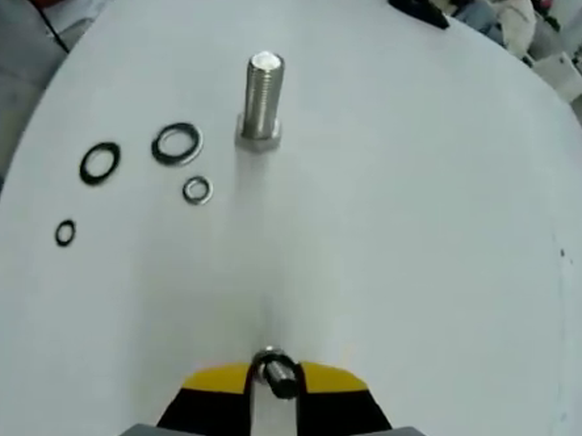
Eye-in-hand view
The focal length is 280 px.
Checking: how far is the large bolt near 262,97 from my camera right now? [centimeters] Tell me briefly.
The large bolt near 262,97 lies at roughly 14.0 cm from the camera.
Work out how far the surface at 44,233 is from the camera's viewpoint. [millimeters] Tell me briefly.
The surface at 44,233 has a depth from the camera of 134 mm.
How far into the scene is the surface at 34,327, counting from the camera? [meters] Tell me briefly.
The distance from the camera to the surface at 34,327 is 0.111 m.
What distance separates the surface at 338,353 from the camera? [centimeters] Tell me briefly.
From where the picture was taken, the surface at 338,353 is about 14.4 cm away.
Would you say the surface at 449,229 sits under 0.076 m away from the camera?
no
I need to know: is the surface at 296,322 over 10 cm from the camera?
yes
